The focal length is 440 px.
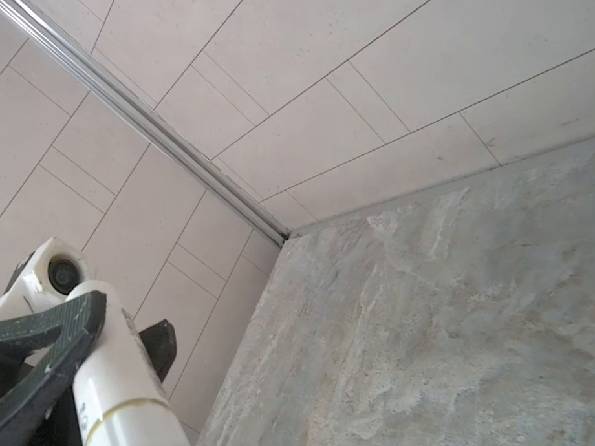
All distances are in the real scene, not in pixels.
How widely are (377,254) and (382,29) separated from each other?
10.18 inches

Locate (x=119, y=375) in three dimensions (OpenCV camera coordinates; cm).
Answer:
(-4.7, 3.8, 10.6)

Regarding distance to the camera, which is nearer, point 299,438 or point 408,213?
point 299,438

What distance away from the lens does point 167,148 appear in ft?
2.532

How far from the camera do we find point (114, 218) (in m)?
0.699

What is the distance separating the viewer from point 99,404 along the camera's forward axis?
0.099 m

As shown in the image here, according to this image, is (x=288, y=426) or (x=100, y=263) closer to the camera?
(x=288, y=426)

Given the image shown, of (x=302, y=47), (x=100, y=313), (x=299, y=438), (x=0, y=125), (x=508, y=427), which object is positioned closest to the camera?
(x=100, y=313)

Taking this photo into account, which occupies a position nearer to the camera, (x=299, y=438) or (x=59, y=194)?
(x=299, y=438)

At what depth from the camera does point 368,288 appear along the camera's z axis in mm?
595

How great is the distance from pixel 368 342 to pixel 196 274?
14.12 inches

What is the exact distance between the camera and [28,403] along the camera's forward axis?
0.110 meters

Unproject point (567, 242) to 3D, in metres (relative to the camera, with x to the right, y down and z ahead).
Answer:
(0.229, 0.020, 0.456)

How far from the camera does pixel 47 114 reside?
0.660 metres

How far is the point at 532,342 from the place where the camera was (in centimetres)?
41.6

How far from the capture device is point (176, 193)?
78.1cm

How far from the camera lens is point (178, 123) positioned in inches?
29.88

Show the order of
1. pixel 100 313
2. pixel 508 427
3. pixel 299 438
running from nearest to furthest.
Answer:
pixel 100 313, pixel 508 427, pixel 299 438

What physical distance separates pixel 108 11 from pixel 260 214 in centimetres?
42.2

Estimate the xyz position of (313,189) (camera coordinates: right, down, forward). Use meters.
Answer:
(0.018, -0.048, 0.764)

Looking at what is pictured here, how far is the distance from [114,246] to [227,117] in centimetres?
27.5

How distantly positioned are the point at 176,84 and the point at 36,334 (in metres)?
0.612

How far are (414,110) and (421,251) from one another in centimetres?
15.9
